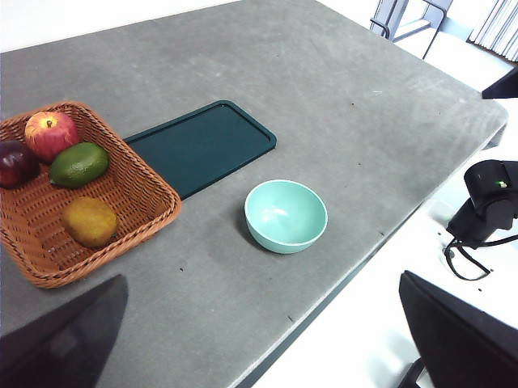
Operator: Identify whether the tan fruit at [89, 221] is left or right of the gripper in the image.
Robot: left
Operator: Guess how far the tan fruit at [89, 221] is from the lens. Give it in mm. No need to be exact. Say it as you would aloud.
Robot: four hundred fifty-nine millimetres
